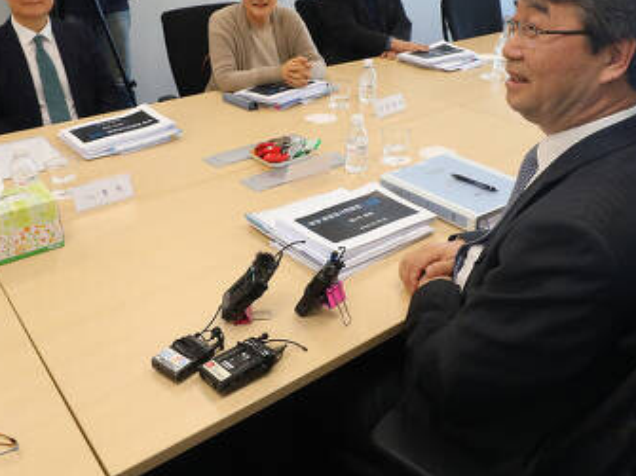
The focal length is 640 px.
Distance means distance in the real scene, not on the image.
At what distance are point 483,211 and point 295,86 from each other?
1.39 m

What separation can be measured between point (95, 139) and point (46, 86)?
69cm

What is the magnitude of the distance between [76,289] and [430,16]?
5.47 metres

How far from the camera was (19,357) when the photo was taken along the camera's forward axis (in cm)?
118

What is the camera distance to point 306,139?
2.16 meters

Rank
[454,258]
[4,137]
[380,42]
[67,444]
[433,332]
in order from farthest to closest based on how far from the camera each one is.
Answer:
1. [380,42]
2. [4,137]
3. [454,258]
4. [433,332]
5. [67,444]

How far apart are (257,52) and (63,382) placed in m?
2.33

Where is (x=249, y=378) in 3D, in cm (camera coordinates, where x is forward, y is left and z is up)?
(114, 12, -25)

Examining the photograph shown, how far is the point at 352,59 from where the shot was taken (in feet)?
12.8

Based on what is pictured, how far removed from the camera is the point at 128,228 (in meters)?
1.65

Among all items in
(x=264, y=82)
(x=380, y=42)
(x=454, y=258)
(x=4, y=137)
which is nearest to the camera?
(x=454, y=258)

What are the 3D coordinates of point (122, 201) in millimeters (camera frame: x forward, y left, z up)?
(1800, 562, 104)

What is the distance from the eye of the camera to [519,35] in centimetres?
123

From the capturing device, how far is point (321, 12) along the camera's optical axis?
3875 millimetres

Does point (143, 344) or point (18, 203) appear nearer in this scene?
point (143, 344)

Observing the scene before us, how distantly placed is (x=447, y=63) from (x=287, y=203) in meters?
1.82

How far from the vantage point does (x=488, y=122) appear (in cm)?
245

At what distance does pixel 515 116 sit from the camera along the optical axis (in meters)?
2.50

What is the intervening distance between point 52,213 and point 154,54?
326 cm

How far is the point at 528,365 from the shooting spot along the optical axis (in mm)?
997

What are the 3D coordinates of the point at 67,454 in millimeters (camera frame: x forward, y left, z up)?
(975, 388, -334)

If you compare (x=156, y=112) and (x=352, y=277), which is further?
(x=156, y=112)

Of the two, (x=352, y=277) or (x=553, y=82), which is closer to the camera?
(x=553, y=82)
